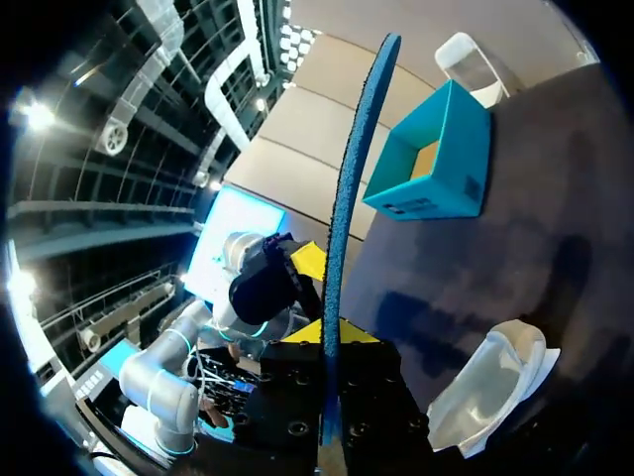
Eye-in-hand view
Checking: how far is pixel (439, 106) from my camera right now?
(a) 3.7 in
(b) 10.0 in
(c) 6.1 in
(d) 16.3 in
(d) 16.3 in
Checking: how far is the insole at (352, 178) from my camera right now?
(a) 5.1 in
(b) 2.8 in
(b) 2.8 in
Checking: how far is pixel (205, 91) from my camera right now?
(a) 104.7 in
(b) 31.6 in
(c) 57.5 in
(a) 104.7 in
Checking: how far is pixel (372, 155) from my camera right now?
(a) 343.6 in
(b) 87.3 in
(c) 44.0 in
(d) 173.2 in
(b) 87.3 in
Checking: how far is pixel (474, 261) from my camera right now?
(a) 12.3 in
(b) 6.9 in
(a) 12.3 in
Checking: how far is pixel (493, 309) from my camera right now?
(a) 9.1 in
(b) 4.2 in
(a) 9.1 in
